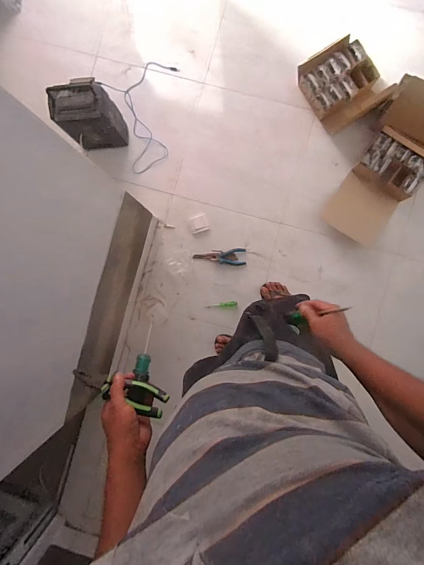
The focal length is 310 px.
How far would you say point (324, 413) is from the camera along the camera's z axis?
360 millimetres

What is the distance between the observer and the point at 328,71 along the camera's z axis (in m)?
1.259

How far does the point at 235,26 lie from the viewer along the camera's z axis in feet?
4.497

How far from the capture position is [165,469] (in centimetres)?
34.1

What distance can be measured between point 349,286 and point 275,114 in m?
0.818

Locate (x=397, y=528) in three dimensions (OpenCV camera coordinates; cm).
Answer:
(10.3, 13.7, 17.3)

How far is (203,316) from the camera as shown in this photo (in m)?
1.377

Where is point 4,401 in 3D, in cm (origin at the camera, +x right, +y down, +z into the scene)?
(-44.9, 25.8, 67.4)

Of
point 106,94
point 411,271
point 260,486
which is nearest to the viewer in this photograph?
point 260,486

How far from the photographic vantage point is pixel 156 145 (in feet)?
4.505

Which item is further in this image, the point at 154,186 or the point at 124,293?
the point at 154,186

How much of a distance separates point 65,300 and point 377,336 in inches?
46.47

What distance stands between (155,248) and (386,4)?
1.476m

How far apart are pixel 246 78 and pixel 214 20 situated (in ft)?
1.016

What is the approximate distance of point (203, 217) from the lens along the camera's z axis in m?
1.348

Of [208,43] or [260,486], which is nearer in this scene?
[260,486]

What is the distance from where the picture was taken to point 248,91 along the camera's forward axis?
4.418 feet

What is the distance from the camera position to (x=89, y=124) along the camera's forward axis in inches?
45.36

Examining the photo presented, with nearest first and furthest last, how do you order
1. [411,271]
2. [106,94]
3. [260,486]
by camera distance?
[260,486]
[106,94]
[411,271]

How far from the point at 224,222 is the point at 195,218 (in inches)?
5.04

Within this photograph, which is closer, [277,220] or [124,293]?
[124,293]

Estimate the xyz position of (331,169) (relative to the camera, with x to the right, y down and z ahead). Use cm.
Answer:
(51.6, -49.0, 134.5)

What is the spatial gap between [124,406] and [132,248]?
2.444 feet
